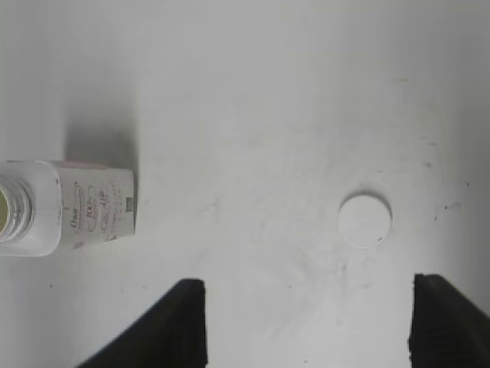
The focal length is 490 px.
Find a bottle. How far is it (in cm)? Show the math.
Position in the image: (49, 205)
Opposite edges: (63, 162), (63, 246)
Size in pixels = 246 − 162 = 84 px
Actual size ≈ 5.1 cm
Distance from the camera = focal length × actual size / size in pixels = 490 × 5.1 / 84 = 29.8 cm
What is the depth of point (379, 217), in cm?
34.9
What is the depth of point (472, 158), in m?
0.34
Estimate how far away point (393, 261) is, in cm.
36.0
